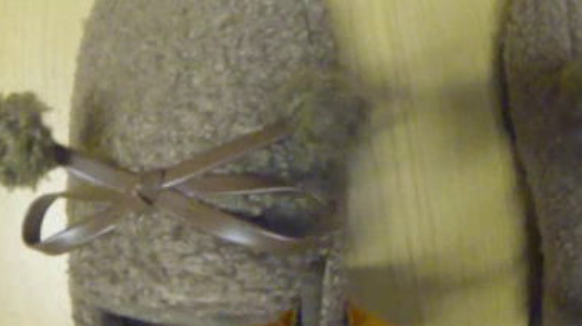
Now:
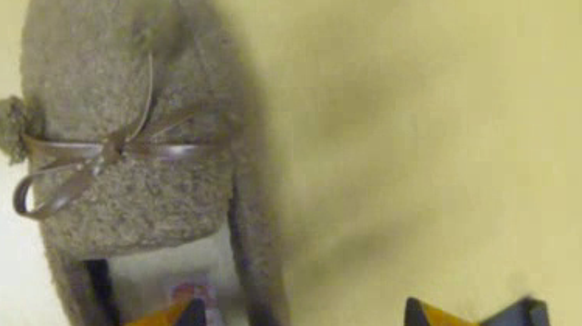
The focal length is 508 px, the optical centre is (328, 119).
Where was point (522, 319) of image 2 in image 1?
out of view
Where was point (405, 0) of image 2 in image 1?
out of view
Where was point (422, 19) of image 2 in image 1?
out of view
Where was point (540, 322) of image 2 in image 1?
out of view
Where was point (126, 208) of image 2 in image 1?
out of view
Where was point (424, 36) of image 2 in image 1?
out of view
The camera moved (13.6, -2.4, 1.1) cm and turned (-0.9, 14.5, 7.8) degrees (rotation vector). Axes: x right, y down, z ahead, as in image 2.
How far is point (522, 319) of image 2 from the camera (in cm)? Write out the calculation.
Match in image 1: out of view, so can't triangulate
Estimated depth ≈ 26.7 cm
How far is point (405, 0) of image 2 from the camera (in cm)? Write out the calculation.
Match in image 1: out of view, so can't triangulate
Estimated depth ≈ 28.4 cm
